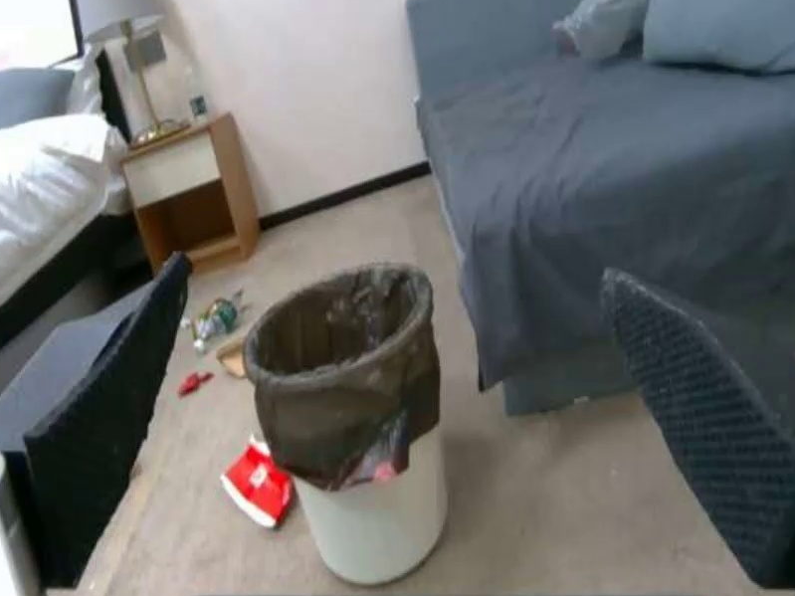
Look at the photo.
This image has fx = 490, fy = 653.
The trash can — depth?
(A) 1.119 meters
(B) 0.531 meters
B
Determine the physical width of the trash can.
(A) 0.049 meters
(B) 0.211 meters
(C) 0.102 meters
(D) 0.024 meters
B
